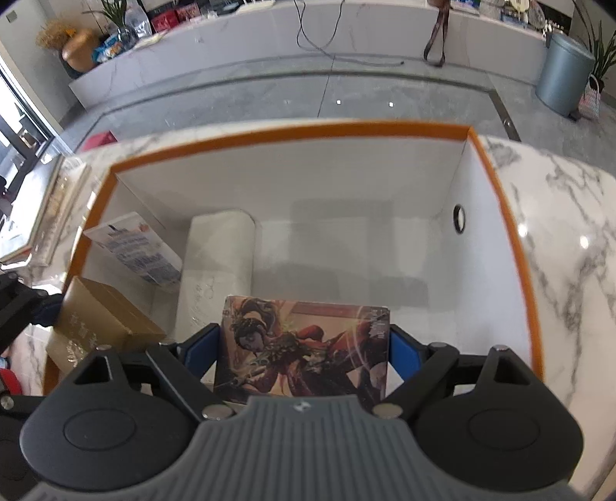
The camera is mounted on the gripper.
[request] How much distance separates the camera from the card box at pixel (303,347)?
[A] 6.2 centimeters
[B] 12.0 centimeters
[reply] B
[request] How much distance separates the camera from the white box at pixel (219,262)?
[A] 63.4 centimeters
[B] 38.9 centimeters
[C] 23.9 centimeters
[reply] C
[request] How much distance separates the camera from the gold box at pixel (99,320)?
[A] 8.1 centimeters
[B] 5.4 centimeters
[C] 12.1 centimeters
[D] 18.1 centimeters
[reply] C
[request] How much distance separates the camera from the printed carton at pixel (138,250)?
[A] 19.9 centimeters
[B] 28.3 centimeters
[C] 40.3 centimeters
[reply] A
